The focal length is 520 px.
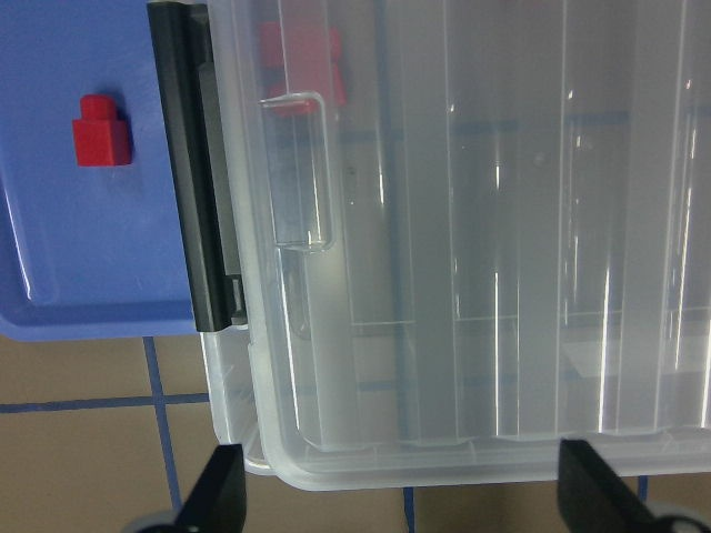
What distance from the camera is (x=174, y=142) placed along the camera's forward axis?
273 mm

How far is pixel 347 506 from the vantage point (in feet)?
1.752

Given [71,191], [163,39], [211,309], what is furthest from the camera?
[71,191]

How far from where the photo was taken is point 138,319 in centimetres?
46.1

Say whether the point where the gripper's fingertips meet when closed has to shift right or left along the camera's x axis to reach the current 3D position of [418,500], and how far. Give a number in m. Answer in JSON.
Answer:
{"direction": "right", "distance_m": 0.049}

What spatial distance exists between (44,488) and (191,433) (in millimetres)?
171

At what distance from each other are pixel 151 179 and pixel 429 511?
1.397ft

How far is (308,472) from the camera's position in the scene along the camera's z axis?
0.324 meters

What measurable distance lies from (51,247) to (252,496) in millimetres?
313

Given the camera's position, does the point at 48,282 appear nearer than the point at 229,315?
No

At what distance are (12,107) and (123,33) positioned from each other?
117mm

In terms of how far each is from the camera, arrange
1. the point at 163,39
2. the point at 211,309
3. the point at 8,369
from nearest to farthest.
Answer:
the point at 163,39
the point at 211,309
the point at 8,369

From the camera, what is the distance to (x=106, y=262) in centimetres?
46.8

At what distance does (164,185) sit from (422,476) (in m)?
0.319

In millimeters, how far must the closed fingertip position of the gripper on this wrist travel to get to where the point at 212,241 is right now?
176

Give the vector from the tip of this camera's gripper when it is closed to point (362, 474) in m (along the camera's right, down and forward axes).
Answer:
(-0.010, 0.073, 0.165)

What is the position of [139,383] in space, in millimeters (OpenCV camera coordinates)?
(-213, 112, 501)

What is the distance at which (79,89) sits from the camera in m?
0.435

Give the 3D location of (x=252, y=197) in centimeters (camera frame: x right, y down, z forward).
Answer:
(-5.7, -3.9, 27.8)

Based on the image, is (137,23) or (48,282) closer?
(137,23)

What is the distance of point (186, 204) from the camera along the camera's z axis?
28.1cm

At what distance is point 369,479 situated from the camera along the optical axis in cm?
32.5

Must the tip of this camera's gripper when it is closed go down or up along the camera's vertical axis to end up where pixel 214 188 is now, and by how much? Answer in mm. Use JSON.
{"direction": "up", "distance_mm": 102}

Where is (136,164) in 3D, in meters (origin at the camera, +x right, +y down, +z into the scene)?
(-0.194, -0.090, 0.449)

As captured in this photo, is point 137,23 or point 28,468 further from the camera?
point 28,468

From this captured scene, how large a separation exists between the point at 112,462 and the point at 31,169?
29.6 centimetres

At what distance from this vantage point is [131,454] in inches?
20.52
